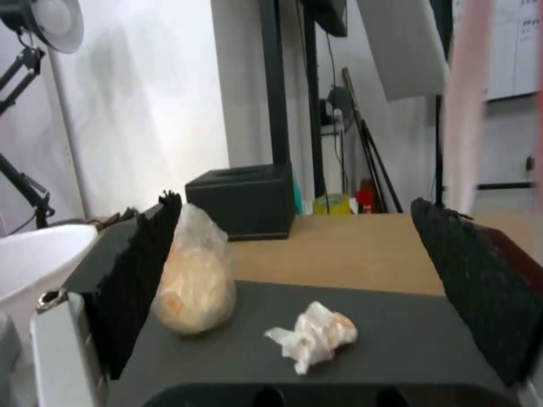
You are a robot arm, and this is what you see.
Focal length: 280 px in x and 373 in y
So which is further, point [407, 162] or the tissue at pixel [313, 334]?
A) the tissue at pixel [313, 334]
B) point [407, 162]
B
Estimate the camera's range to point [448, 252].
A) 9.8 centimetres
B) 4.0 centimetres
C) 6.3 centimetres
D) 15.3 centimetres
A
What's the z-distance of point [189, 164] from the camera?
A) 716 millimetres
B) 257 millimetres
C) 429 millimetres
A
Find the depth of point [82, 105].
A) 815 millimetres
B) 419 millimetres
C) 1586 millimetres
A
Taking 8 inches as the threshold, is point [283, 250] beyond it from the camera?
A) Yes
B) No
A
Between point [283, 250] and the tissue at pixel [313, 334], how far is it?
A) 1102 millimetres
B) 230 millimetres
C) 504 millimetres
B
